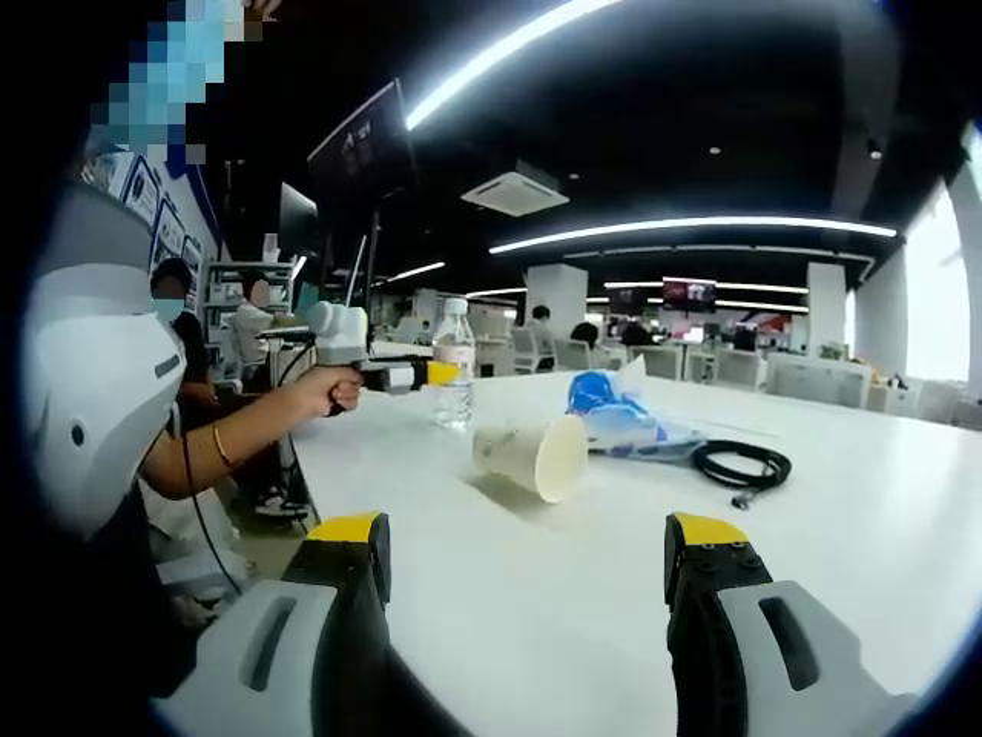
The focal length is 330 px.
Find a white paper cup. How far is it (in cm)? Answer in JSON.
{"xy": [543, 456], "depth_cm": 25.4}
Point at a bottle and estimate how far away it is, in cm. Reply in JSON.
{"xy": [451, 338], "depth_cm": 43.7}
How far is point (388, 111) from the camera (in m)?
0.626
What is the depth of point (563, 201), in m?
3.736
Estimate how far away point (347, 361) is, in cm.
35.3
